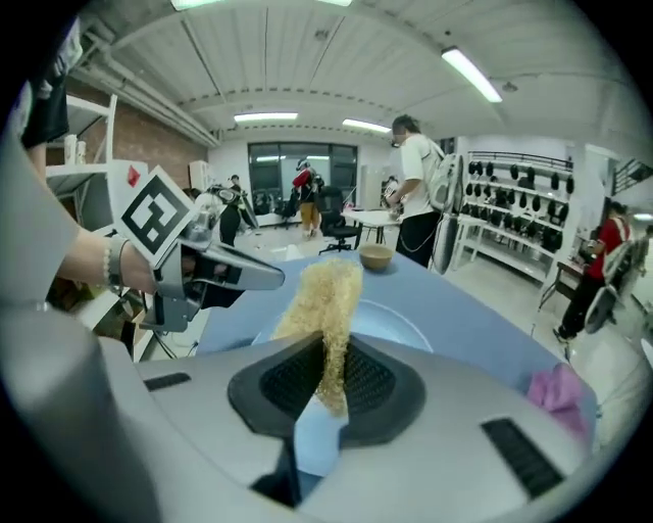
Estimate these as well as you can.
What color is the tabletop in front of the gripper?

Blue

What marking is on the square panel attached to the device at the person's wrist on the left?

It has a black-and-white blocky geometric pattern, like a fiducial marker.

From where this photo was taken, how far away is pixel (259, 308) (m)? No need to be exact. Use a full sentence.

The estimated depth of pixel (259, 308) from the camera is 0.30 metres.

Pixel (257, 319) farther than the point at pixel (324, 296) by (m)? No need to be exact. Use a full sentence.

The distance from the camera to pixel (257, 319) minus the distance to the point at pixel (324, 296) comes out to 0.15 metres.

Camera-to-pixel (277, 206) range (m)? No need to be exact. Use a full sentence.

Measured from the camera, pixel (277, 206) is 4.17 metres away.

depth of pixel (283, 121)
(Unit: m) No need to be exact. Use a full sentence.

Pixel (283, 121) is at a depth of 2.93 metres.

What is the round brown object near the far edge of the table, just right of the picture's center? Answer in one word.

Bowl

